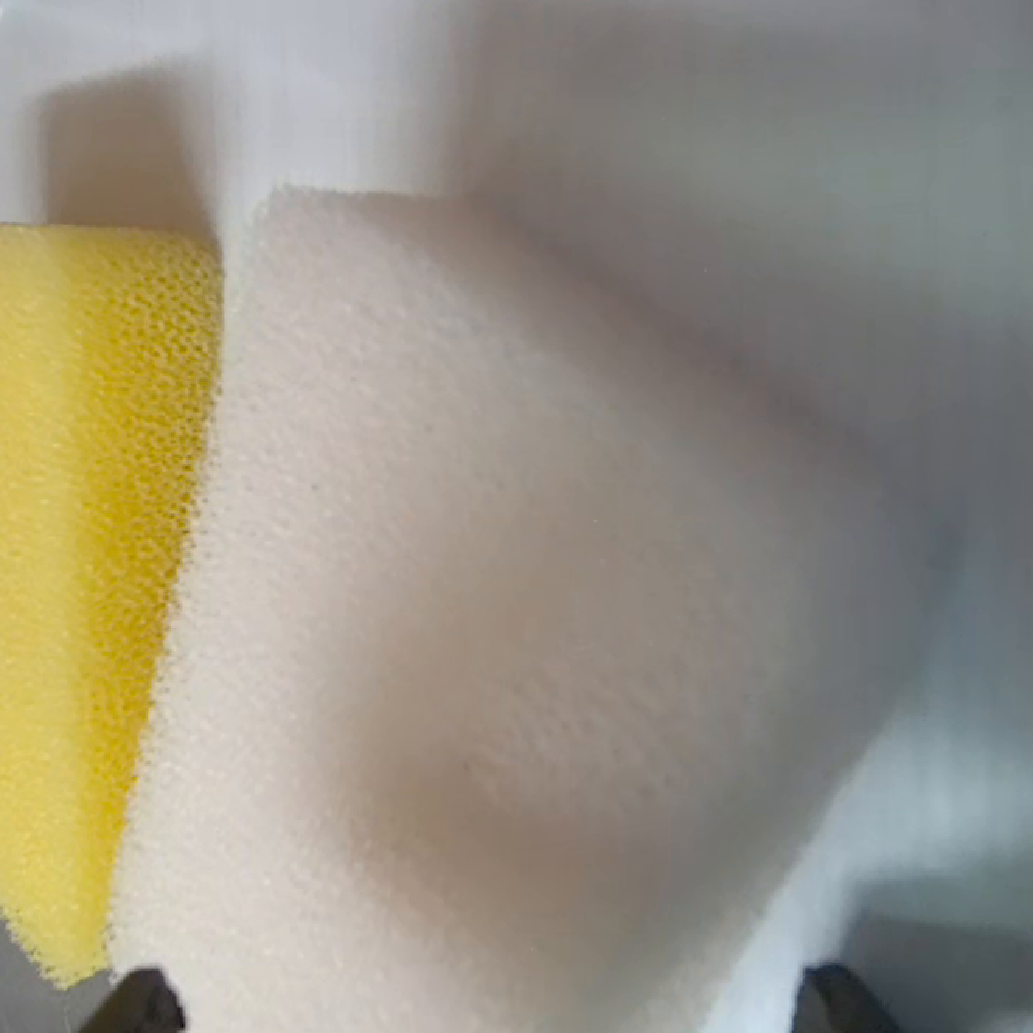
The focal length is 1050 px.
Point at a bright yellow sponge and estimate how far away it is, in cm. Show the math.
Location: (58, 320)
Endpoints: (63, 227), (63, 982)
Apparent size = 982 - 227 = 755 px
Physical size ≈ 10.9 cm
Depth = focal length · physical size / apparent size = 1050 · 10.9 / 755 = 15.2 cm
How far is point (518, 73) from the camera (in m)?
0.116
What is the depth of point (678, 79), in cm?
10.1
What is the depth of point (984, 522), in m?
0.082
